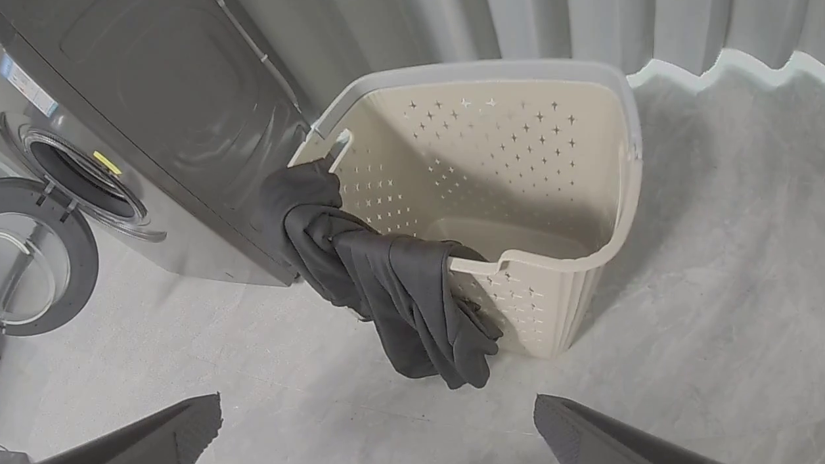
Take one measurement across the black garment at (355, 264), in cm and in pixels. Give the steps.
True span ~ 32.4 cm
Opposite edges: (262, 210), (497, 347)
Span in the image = sqrt((497 - 262)**2 + (347 - 210)**2) = 272 px
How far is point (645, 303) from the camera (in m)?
0.45
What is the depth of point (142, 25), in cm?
45.7
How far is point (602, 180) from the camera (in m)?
0.40
